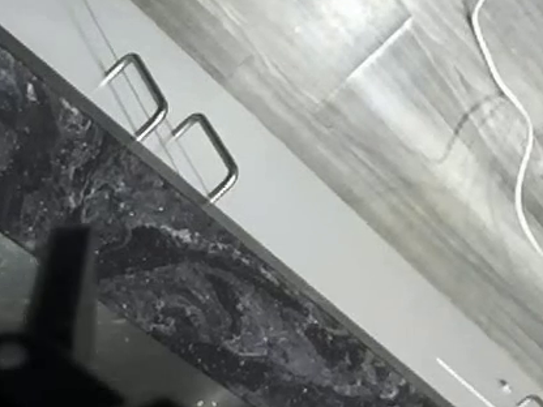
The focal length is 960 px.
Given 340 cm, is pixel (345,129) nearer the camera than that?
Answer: Yes
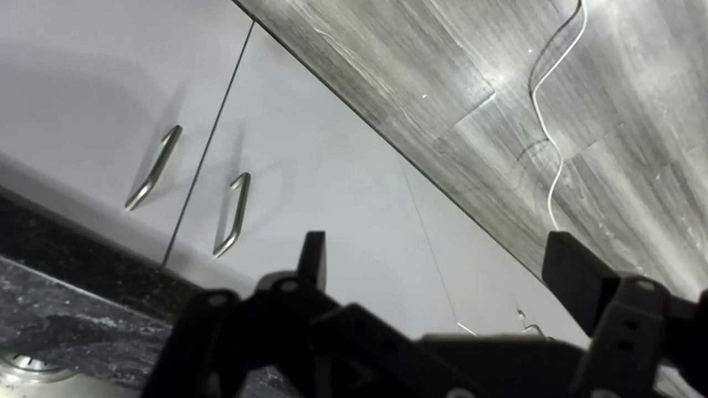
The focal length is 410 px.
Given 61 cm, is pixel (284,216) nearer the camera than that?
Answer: Yes
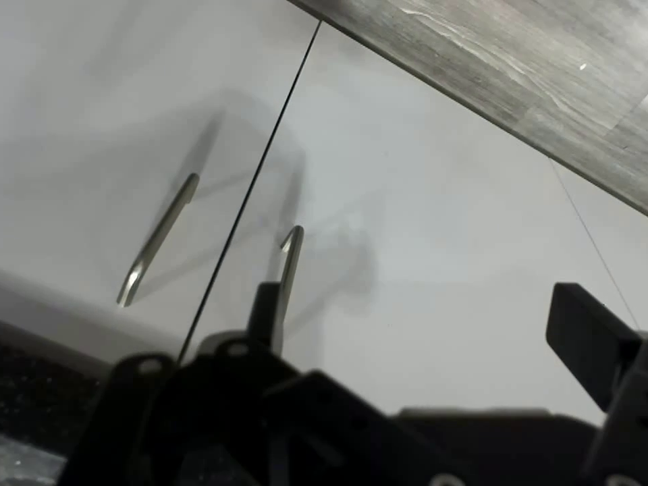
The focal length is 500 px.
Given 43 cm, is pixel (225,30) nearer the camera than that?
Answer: No
